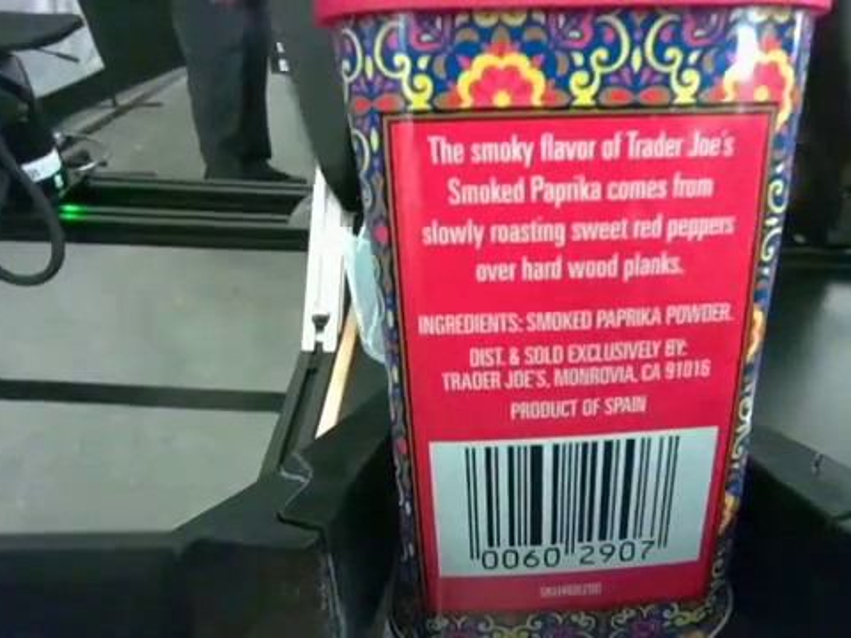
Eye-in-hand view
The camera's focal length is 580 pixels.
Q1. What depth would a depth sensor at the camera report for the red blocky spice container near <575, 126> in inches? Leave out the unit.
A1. 2.1

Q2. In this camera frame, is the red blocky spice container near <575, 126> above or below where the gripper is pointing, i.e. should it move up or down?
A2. up

